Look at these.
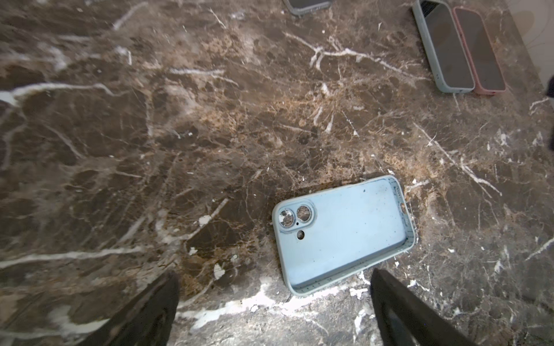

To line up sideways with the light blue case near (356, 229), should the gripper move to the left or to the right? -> right
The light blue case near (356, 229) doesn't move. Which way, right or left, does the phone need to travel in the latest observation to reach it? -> left
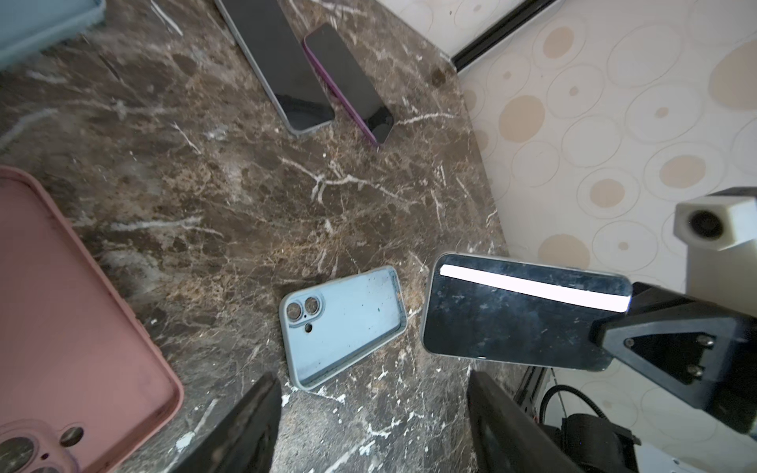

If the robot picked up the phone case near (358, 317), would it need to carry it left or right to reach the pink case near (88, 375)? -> left
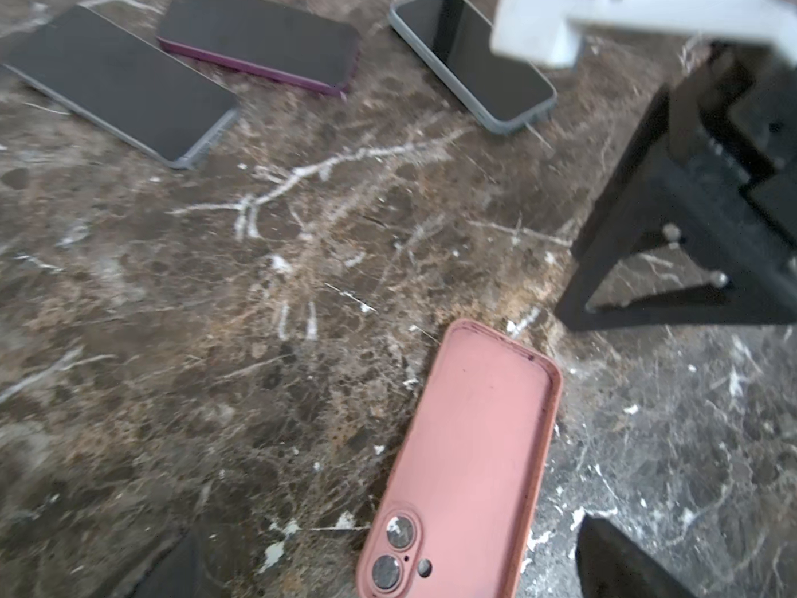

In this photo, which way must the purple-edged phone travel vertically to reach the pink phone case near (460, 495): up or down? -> down
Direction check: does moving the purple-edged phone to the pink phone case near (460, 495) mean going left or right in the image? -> right
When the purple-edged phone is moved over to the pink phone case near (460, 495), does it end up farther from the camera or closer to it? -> closer
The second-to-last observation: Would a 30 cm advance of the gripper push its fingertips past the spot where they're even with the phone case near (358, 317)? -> yes
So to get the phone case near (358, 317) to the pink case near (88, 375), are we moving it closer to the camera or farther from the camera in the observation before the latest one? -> closer
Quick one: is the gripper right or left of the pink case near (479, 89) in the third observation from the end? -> left
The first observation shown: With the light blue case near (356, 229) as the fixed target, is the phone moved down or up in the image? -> down
